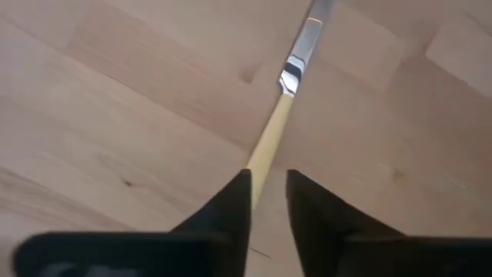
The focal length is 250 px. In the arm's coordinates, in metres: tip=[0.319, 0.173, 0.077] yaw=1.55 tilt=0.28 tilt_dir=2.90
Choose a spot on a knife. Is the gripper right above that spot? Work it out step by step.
Knife: at (262, 157)
Spot straight below the gripper: (253, 154)
Gap right in the image ≈ 0.007 m
Gap up in the image ≈ -0.003 m
Image right, in the arm's axes = (cos(yaw), sin(yaw)) = (cos(1.55), sin(1.55)) = (0.021, 1.000)
Image up, in the arm's axes = (-sin(yaw), cos(yaw)) = (-1.000, 0.021)
Move = gap right · image right + gap up · image up = 0.007 · (0.021, 1.000) + (-0.003) · (-1.000, 0.021) = (0.003, 0.007) m
Goal = tip + move = (0.319, 0.173) + (0.003, 0.007) = (0.322, 0.180) m
Distance to move = √(0.003² + 0.007²) = 0.008 m
Lined up (within 0.02 m)? 0.008 < 0.02, so yes
